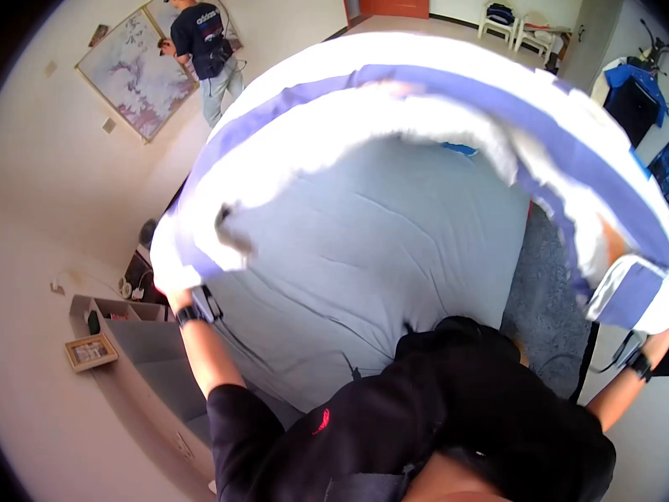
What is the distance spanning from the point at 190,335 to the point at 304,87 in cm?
45.3

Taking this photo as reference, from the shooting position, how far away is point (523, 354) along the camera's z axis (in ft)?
2.748

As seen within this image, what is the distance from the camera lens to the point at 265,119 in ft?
1.304

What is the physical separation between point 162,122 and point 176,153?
0.316 metres

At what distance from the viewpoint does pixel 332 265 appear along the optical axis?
1.075m

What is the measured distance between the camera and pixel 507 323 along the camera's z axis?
1.188 metres

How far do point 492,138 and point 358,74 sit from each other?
203mm

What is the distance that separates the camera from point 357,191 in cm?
111.7

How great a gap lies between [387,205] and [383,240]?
154 millimetres

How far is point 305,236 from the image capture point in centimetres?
113.2

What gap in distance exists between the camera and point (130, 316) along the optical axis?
3.023ft

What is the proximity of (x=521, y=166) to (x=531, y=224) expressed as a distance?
3.912 ft

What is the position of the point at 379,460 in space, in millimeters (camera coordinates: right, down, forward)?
(32, 162, 149)

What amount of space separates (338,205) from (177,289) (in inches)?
32.21

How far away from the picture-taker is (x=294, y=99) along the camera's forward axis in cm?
38.2

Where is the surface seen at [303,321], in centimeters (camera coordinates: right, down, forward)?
(-12.3, 27.6, 98.9)

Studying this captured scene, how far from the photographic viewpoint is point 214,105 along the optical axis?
1.501 metres

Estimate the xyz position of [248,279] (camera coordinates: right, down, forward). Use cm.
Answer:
(-39.6, 12.6, 113.4)
